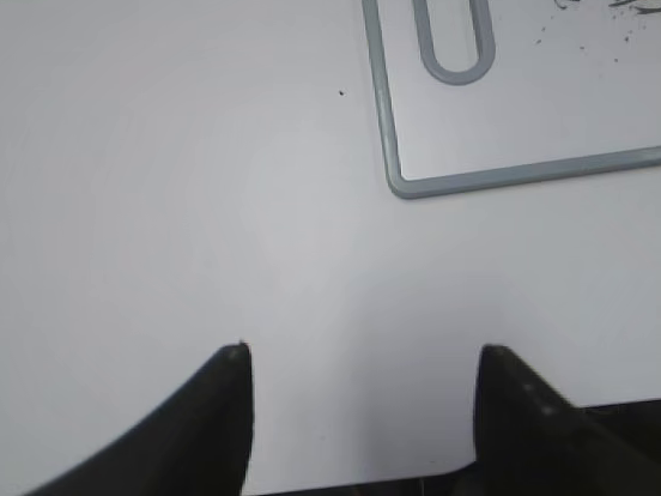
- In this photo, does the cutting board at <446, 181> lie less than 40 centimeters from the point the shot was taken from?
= yes
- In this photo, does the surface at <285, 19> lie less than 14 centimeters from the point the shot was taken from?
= no
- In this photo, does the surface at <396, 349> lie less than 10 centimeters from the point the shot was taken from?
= no
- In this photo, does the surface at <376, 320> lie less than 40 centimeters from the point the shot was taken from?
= yes
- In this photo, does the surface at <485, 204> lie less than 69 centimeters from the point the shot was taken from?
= yes
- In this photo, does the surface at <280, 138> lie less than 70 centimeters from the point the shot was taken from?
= yes
